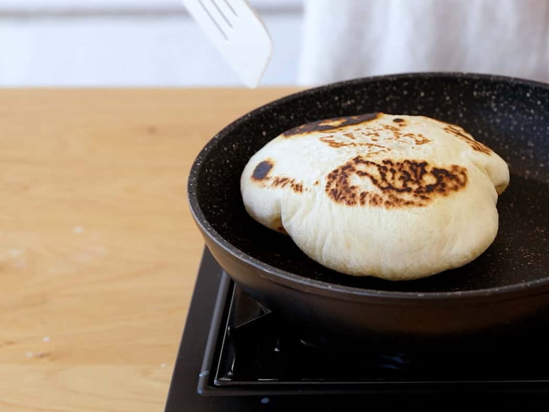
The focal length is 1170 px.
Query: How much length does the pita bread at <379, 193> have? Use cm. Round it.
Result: ~16 cm
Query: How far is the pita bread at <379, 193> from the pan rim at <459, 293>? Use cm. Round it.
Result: ~12 cm
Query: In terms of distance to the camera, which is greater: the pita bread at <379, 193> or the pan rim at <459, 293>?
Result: the pita bread
